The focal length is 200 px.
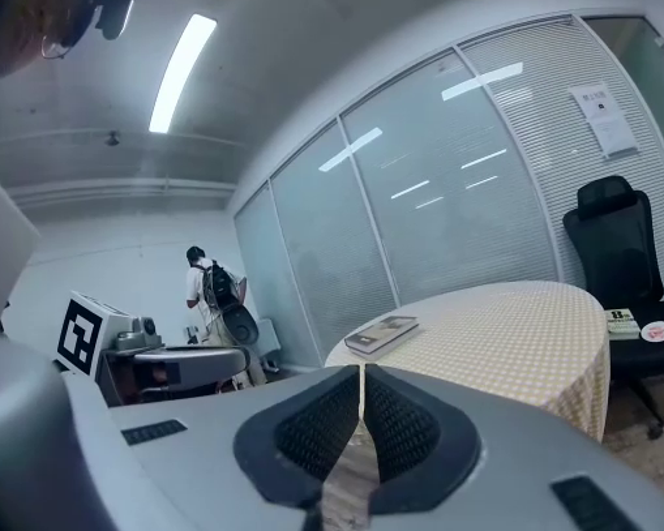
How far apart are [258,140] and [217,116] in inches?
28.40

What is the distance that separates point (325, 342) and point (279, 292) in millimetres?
805

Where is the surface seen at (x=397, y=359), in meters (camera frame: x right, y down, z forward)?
(0.187, 0.280, 0.528)

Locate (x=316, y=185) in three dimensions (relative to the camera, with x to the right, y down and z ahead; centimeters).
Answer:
(-15.3, -72.1, 174.0)

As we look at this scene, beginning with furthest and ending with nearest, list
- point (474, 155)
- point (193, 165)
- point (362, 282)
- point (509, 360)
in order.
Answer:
point (193, 165), point (362, 282), point (474, 155), point (509, 360)

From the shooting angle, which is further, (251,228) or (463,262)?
(251,228)

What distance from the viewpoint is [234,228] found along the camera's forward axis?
9.550ft

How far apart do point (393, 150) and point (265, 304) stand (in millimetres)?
2298

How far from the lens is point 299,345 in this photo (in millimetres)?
2254

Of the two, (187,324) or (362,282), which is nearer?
(362,282)

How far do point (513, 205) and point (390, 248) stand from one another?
844 millimetres

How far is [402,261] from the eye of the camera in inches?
52.30

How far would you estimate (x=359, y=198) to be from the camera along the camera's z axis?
147.9 cm

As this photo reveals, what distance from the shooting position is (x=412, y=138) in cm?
114.0

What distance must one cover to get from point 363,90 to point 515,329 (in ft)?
6.110

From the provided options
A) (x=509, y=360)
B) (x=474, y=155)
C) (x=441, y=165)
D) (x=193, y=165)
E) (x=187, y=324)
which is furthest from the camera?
(x=193, y=165)

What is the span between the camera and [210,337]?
1.864 m

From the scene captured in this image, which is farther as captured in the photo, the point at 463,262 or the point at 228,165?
the point at 228,165

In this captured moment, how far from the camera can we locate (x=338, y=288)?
173.7 cm

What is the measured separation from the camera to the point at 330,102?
1.511 metres

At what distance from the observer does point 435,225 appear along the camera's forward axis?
1144 mm

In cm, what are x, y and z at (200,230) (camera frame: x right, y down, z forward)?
(-191.1, -50.5, 263.9)

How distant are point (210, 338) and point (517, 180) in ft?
9.277
